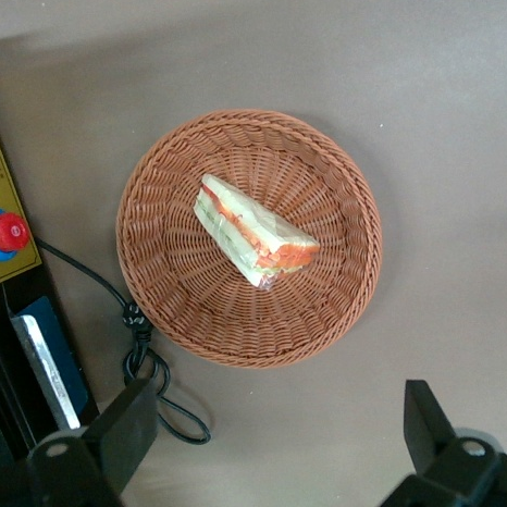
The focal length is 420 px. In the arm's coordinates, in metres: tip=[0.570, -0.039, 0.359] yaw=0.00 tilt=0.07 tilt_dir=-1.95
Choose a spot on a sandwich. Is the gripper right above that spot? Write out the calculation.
Sandwich: at (254, 233)
Going straight down, the gripper lands at: (309, 236)
Error right in the picture ≈ -0.051 m
Error up in the picture ≈ 0.013 m
Picture right, in the arm's axes = (cos(yaw), sin(yaw)) = (cos(0.00), sin(0.00)) = (1.000, 0.000)
Picture up, in the arm's axes = (-sin(yaw), cos(yaw)) = (0.000, 1.000)
Move = error right · picture right + error up · picture up = -0.051 · (1.000, 0.000) + 0.013 · (0.000, 1.000) = (-0.051, 0.013) m
Goal = tip + move = (0.570, -0.039) + (-0.051, 0.013) = (0.519, -0.026) m
Distance to move = √((-0.051)² + 0.013²) = 0.053 m
Lined up (within 0.02 m)? 0.053 ≥ 0.02, so no
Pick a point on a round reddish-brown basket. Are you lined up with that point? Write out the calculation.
Round reddish-brown basket: at (246, 350)
Going straight down, the gripper lands at: (309, 236)
Error right in the picture ≈ -0.080 m
Error up in the picture ≈ -0.146 m
Picture right, in the arm's axes = (cos(yaw), sin(yaw)) = (cos(0.00), sin(0.00)) = (1.000, 0.000)
Picture up, in the arm's axes = (-sin(yaw), cos(yaw)) = (0.000, 1.000)
Move = error right · picture right + error up · picture up = -0.080 · (1.000, 0.000) + (-0.146) · (0.000, 1.000) = (-0.080, -0.146) m
Goal = tip + move = (0.570, -0.039) + (-0.080, -0.146) = (0.490, -0.185) m
Distance to move = √((-0.080)² + (-0.146)²) = 0.166 m
Lined up (within 0.02 m)? 0.166 ≥ 0.02, so no
